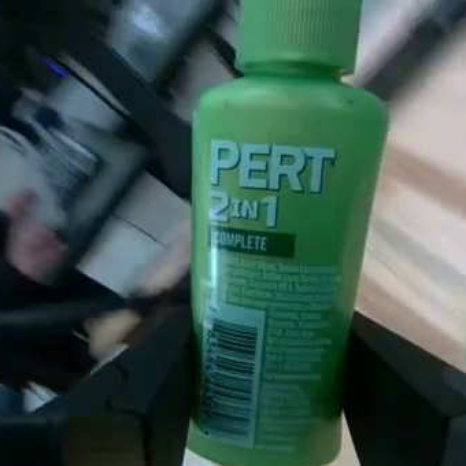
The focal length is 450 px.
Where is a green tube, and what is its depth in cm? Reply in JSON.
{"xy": [291, 128], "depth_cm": 7.6}
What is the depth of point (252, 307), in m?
0.084
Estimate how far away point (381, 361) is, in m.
0.077
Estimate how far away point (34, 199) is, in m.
1.166
